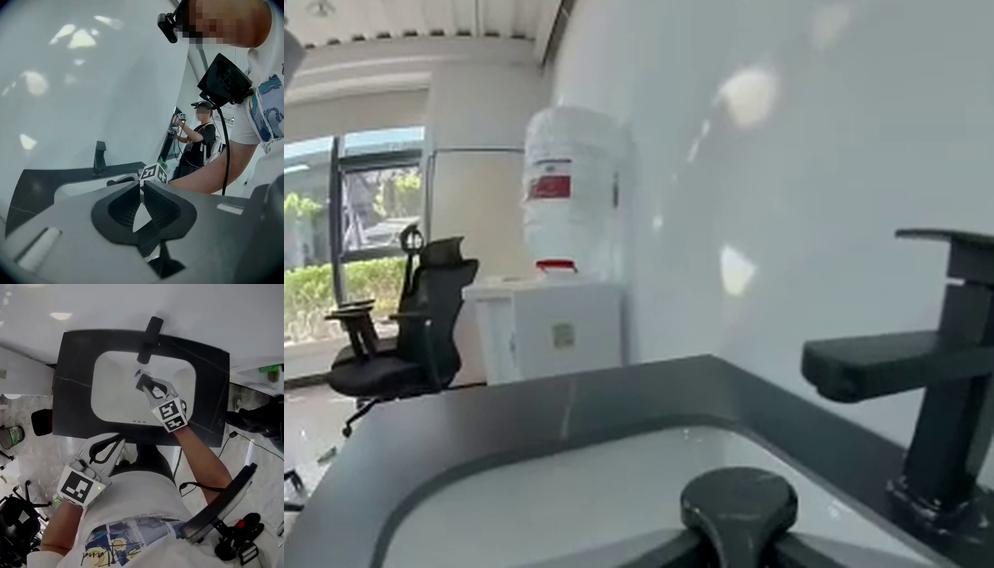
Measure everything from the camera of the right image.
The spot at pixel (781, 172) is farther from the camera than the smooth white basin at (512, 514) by 153 mm.
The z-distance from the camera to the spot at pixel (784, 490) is 89 mm.
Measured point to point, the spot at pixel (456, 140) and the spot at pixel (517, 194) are 800 mm apart.
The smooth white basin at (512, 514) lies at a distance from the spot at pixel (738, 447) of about 213 mm.
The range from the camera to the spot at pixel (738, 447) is 292 mm.
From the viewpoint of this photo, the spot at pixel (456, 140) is 3069 mm away.
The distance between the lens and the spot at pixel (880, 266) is 265 mm.
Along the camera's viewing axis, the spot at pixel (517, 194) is 3073 mm out.
